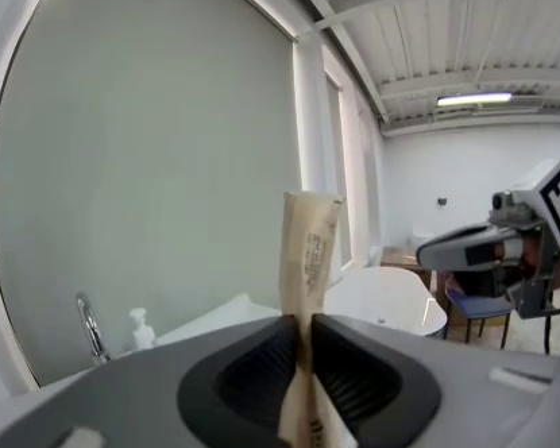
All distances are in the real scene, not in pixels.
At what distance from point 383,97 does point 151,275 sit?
337.4 centimetres

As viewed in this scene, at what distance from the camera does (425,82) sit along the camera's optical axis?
2066mm

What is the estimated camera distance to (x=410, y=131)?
128.77 inches

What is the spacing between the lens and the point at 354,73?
212.9cm

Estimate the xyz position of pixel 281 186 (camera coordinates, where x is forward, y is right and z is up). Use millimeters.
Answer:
(1220, 7, 225)

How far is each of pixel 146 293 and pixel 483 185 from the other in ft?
15.692

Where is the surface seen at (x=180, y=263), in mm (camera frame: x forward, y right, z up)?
(708, -366, -146)

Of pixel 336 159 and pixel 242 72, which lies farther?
pixel 336 159

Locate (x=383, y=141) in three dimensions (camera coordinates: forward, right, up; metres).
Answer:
(3.657, 2.094, 1.698)

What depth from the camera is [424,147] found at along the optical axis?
327.8 cm

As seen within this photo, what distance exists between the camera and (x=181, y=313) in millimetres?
693

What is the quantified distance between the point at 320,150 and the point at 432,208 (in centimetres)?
333.8

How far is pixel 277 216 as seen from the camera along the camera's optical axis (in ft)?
3.895

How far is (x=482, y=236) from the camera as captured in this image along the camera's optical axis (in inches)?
5.97

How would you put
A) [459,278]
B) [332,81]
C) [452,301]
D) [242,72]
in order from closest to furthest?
[459,278], [242,72], [452,301], [332,81]

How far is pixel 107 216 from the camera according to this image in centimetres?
51.5

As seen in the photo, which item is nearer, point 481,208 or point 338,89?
point 338,89

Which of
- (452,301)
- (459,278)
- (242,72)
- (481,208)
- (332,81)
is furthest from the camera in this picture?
(481,208)

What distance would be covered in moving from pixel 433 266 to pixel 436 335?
0.694m

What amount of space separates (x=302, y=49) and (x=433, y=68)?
203.3 centimetres

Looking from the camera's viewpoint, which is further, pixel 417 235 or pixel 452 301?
pixel 417 235

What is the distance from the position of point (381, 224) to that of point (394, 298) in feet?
5.959

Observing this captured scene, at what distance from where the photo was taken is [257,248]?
1.044 m
